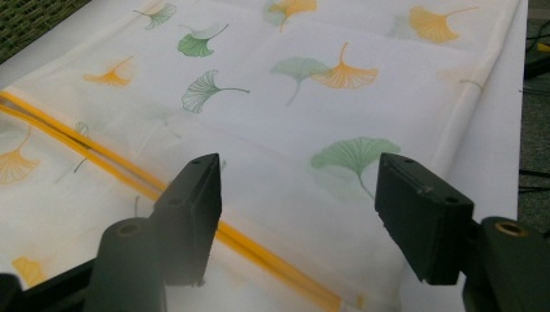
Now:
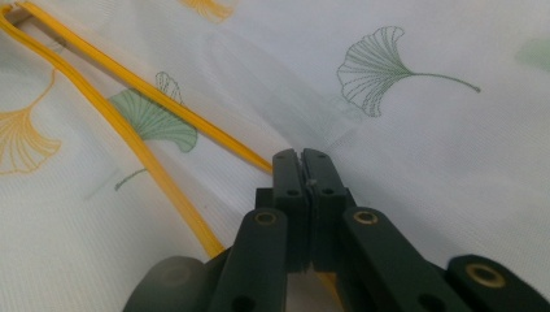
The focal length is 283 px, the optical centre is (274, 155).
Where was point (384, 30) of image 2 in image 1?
[208, 73]
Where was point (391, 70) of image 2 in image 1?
[209, 91]
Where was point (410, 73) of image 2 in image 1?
[219, 89]
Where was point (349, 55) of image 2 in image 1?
[189, 89]
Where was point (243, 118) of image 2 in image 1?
[134, 128]
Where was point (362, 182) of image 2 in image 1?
[189, 142]
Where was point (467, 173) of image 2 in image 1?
[237, 127]
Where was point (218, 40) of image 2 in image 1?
[123, 95]
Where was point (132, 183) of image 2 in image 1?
[78, 169]
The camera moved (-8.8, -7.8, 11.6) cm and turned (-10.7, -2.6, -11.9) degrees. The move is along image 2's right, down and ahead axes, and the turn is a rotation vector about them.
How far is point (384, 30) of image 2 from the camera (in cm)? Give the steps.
Same point in image 1: (208, 73)
Lens distortion: small
Without the rotation = (208, 73) rotated by (10.7, 2.6, 11.9) degrees = (242, 1)
Shift in x = 242 − 384 = -142 px
Pixels from centre = 242 − 274 = -32 px
Depth = (focal length × move right − pixels from centre × move ahead) / shift = (283 × (-8.8) − (-32) × 11.6) / (-142) = (-2490.4 − (-371.2)) / (-142) = -2119.2 / (-142) = 14.9 cm
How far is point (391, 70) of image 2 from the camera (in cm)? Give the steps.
Same point in image 1: (209, 91)
Lens distortion: small
Without the rotation = (209, 91) rotated by (10.7, 2.6, 11.9) degrees = (240, 22)
Shift in x = 240 − 391 = -151 px
Pixels from centre = 240 − 274 = -34 px
Depth = (focal length × move right − pixels from centre × move ahead) / shift = (283 × (-8.8) − (-34) × 11.6) / (-151) = (-2490.4 − (-394.4)) / (-151) = -2096 / (-151) = 13.9 cm
